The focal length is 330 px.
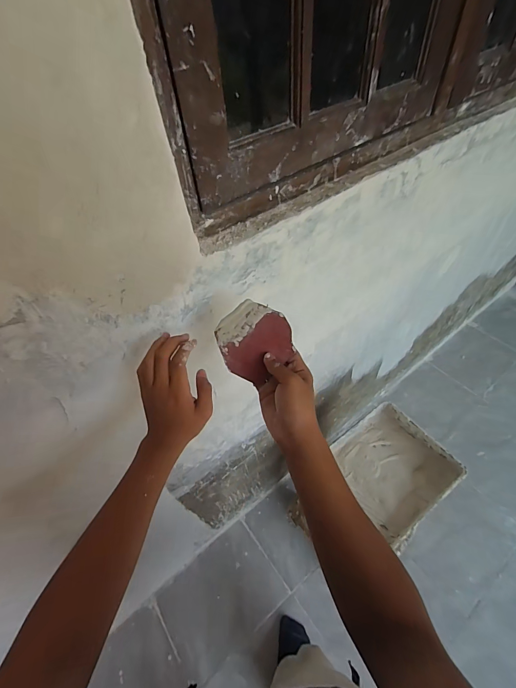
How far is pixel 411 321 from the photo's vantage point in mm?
1147

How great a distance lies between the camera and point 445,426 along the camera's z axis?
58.10 inches

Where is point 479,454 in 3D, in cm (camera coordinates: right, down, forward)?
(89.5, 44.6, 131.6)

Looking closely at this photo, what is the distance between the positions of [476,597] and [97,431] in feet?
4.291

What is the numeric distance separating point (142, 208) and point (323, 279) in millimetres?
395

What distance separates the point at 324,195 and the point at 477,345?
1446mm

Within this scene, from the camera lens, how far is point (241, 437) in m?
0.877

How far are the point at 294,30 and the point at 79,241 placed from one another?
0.340 meters

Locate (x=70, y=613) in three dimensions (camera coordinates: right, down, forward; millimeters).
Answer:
(-172, 247, 299)

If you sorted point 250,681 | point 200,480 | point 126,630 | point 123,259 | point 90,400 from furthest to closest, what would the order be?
point 126,630, point 250,681, point 200,480, point 90,400, point 123,259

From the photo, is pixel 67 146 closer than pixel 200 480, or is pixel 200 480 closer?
pixel 67 146

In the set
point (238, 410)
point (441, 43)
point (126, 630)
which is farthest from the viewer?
point (126, 630)

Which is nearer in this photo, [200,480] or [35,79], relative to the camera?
[35,79]

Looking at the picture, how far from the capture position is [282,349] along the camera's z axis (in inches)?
17.09

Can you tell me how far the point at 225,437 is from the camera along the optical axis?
808 millimetres

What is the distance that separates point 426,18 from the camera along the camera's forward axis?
0.474m

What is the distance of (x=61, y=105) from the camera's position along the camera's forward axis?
0.260m

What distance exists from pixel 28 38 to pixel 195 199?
20.2cm

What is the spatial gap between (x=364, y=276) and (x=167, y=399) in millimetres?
544

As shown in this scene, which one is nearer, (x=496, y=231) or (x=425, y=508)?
(x=425, y=508)

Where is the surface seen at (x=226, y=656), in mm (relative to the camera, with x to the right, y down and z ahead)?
(-97, 982, 1025)

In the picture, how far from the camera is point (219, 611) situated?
1099 mm

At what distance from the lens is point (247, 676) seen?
0.989m
